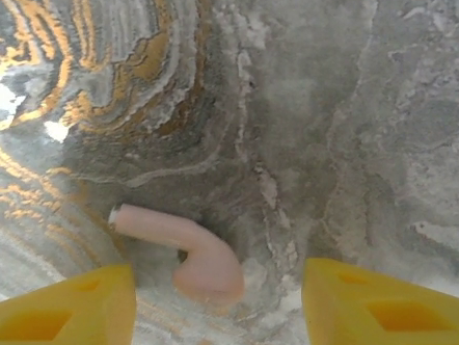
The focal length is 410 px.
Operator: In the end effector's frame, what displacement reaches the pale pink earbud located at (196, 256), in inches? Leave out the unit. Positive means right and down and forward.
Robot: -0.2, -0.3, +0.0
